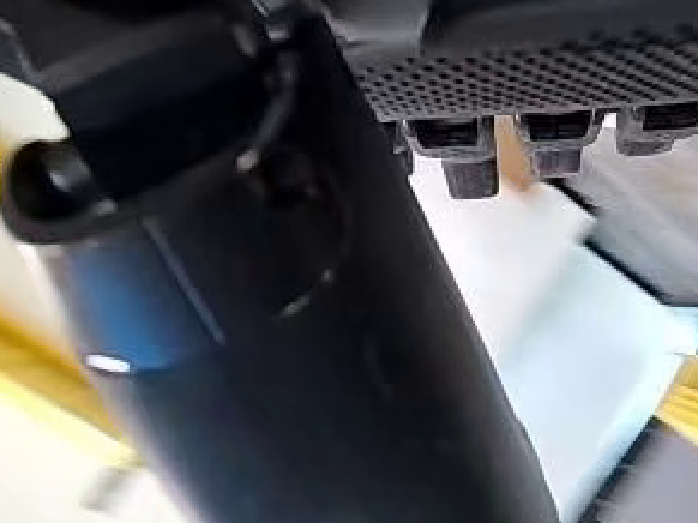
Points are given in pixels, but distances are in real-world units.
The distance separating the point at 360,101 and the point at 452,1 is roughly 0.01m.
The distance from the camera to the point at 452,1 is 0.06m.
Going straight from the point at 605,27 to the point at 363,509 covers 0.05m.
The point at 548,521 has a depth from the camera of 0.07m.
